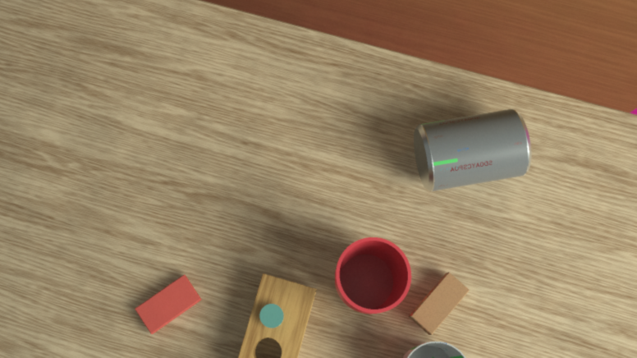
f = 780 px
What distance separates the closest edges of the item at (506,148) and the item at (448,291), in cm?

Roughly 8.8 cm.

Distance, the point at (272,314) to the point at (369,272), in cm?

Roughly 12.1 cm.

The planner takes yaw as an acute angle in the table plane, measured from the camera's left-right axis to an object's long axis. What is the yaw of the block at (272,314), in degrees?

Roughly 74°.

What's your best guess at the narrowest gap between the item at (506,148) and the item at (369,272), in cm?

Roughly 8.2 cm.

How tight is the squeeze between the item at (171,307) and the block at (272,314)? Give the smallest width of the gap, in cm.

Roughly 5.8 cm.

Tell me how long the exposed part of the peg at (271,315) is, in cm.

Roughly 0.7 cm.

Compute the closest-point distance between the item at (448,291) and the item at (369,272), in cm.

Roughly 2.4 cm.

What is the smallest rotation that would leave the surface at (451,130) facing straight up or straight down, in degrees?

Roughly 31°.

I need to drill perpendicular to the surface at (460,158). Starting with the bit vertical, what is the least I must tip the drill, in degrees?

Roughly 23°.

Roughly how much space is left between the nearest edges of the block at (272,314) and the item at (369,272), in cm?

Roughly 2.0 cm.

